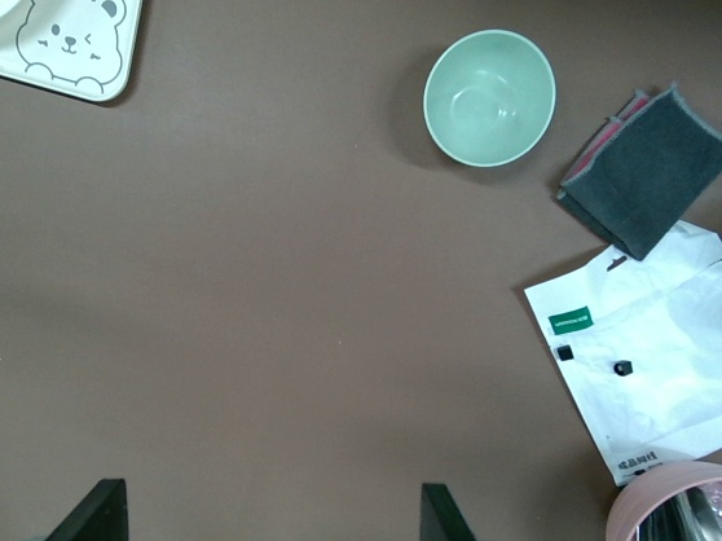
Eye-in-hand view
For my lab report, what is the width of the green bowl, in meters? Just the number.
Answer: 0.119
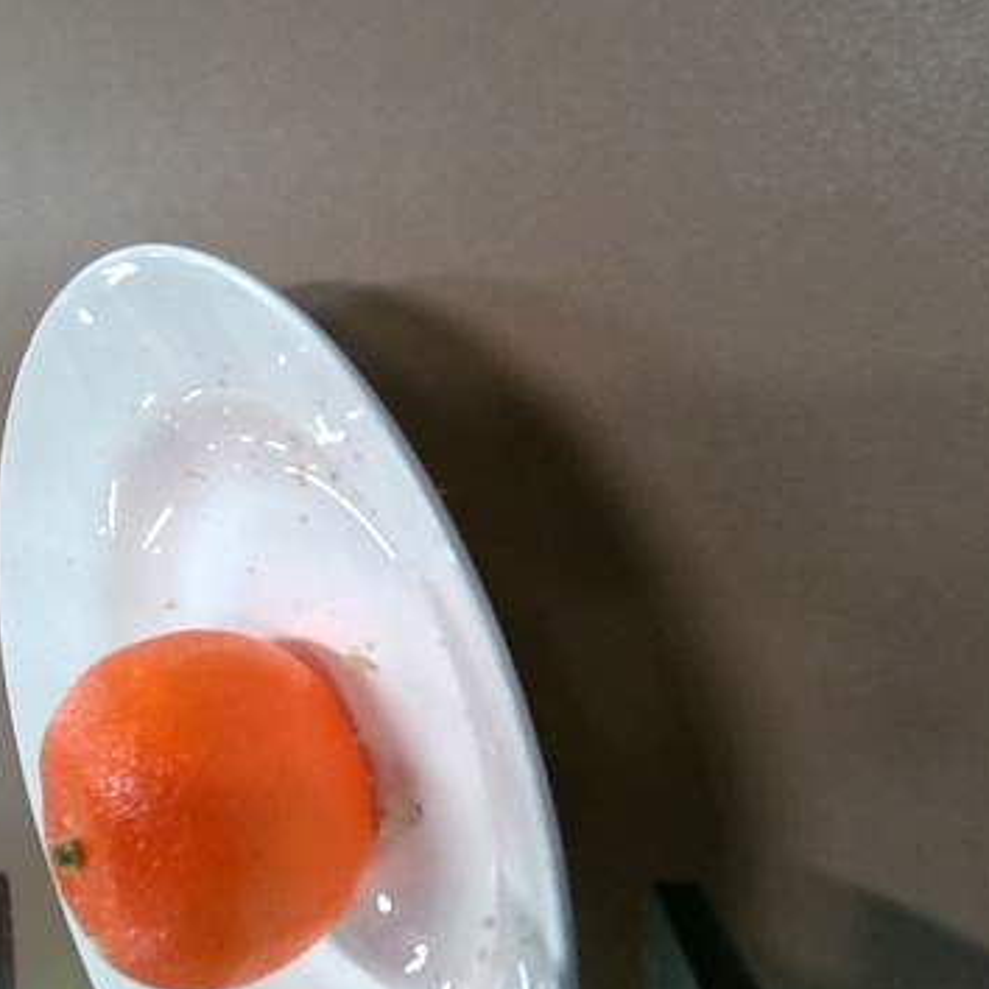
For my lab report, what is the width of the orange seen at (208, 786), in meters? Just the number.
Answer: 0.065
